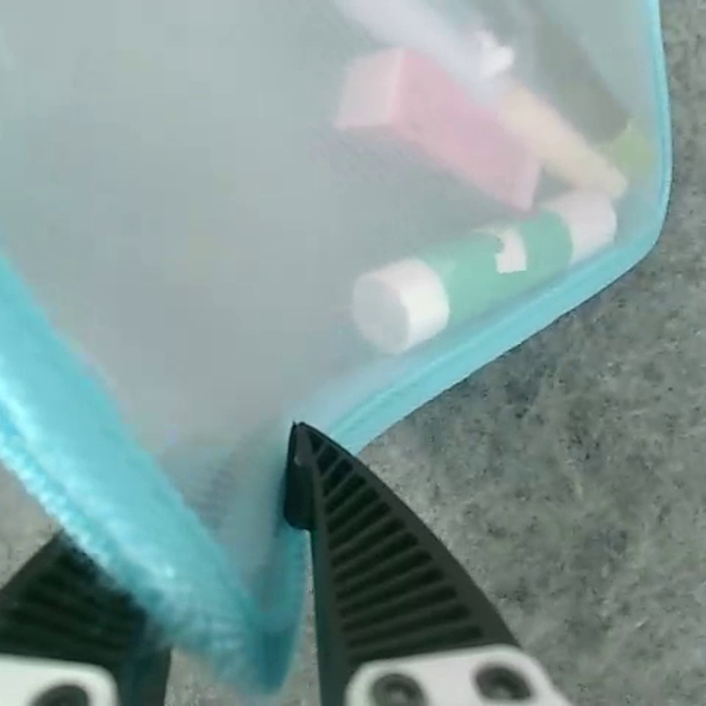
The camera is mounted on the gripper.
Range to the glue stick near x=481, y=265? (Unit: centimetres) ~17.6 cm
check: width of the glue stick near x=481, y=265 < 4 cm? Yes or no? yes
